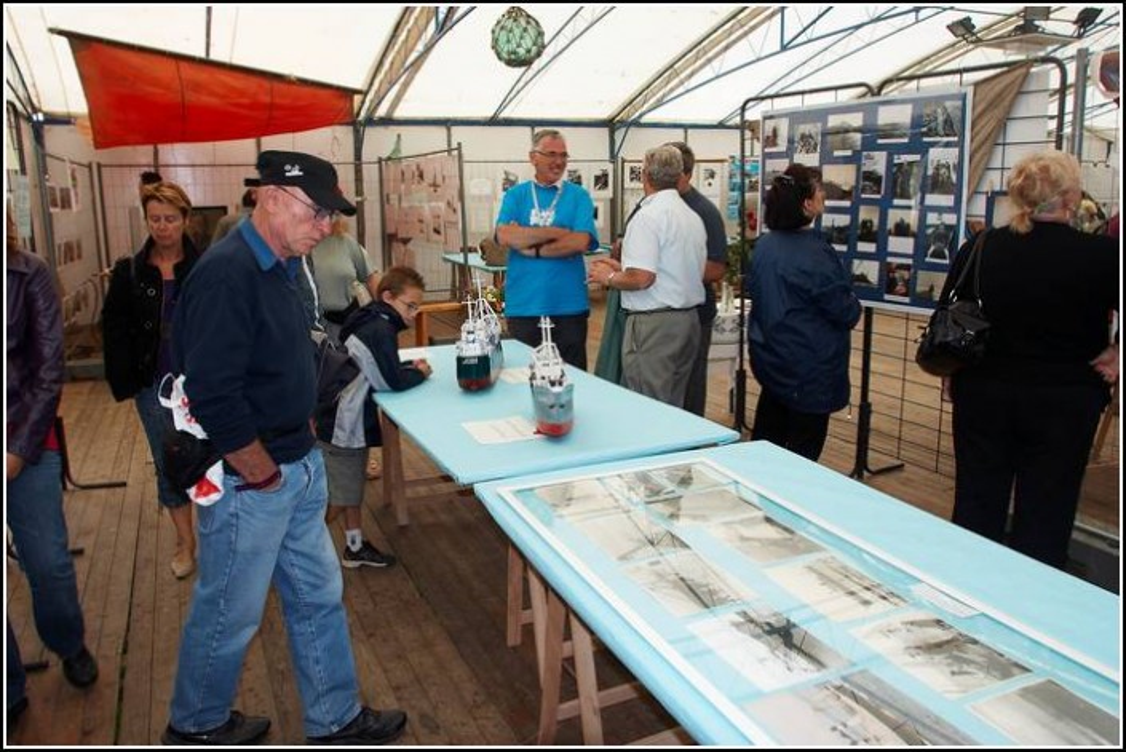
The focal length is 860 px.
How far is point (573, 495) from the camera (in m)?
1.820
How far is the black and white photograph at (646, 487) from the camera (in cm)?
188.7
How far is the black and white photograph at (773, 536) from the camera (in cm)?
159.0
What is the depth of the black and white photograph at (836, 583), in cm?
138.3
